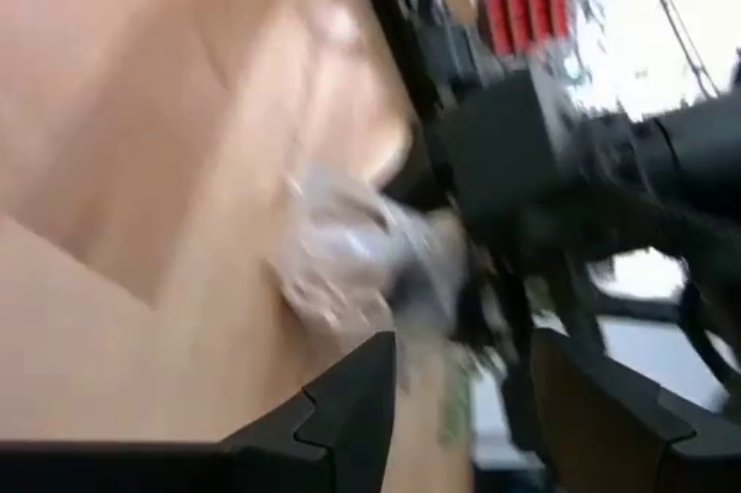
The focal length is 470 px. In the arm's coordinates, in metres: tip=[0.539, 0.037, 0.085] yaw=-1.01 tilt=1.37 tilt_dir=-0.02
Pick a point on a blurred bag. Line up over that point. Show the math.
Blurred bag: pixel (342, 270)
Going straight down, the gripper lands at: (169, 395)
Offset right in the picture ≈ 0.044 m
Offset up in the picture ≈ 0.066 m
Picture right, in the arm's axes = (cos(yaw), sin(yaw)) = (cos(-1.01), sin(-1.01)) = (0.532, -0.847)
Picture up, in the arm's axes = (-sin(yaw), cos(yaw)) = (0.847, 0.532)
Move = offset right × picture right + offset up × picture up = 0.044 × (0.532, -0.847) + 0.066 × (0.847, 0.532) = (0.079, -0.002) m
New position = tip + move = (0.539, 0.037) + (0.079, -0.002) = (0.618, 0.035) m
Length of the move = √(0.079² + (-0.002)²) = 0.079 m
Lined up to begin with (within 0.02 m)? 0.079 ≥ 0.02, so no
